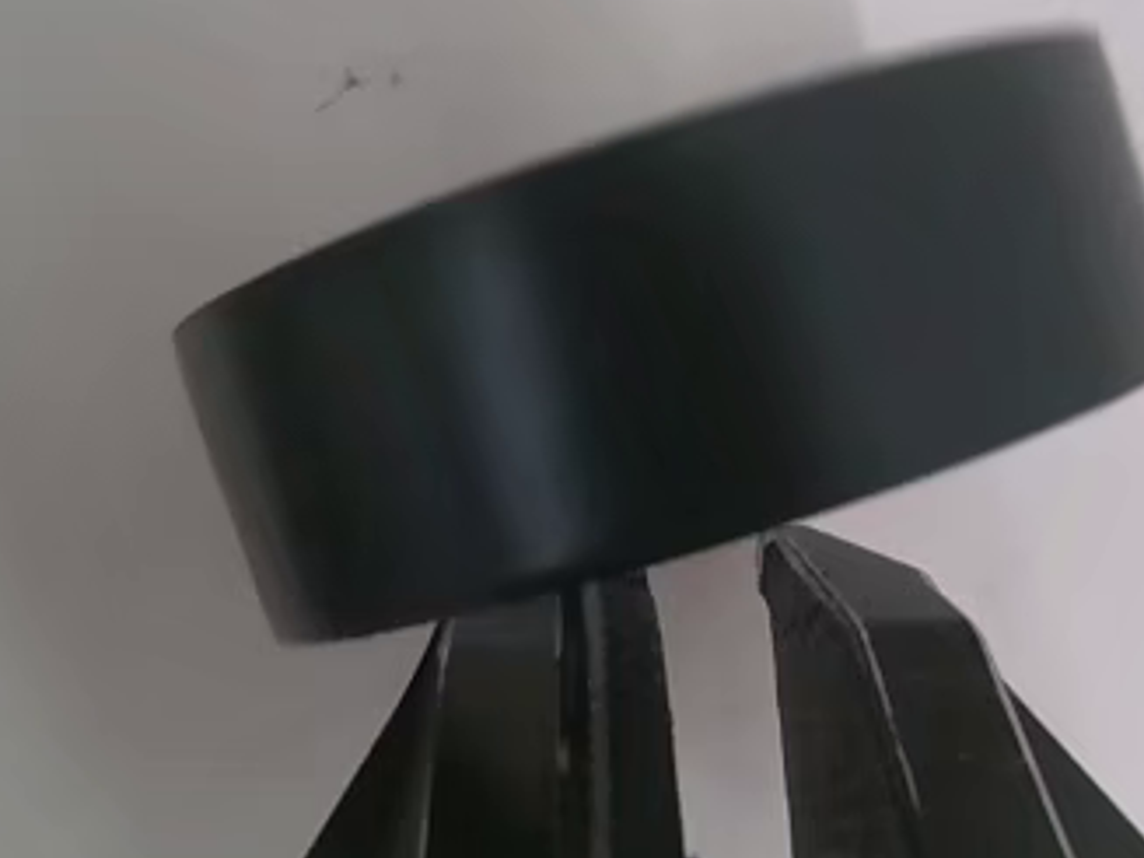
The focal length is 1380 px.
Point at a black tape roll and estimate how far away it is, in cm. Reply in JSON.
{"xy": [372, 400], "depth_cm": 7.3}
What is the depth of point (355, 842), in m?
0.067
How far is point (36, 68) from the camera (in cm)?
9.8
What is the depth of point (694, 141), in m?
0.068
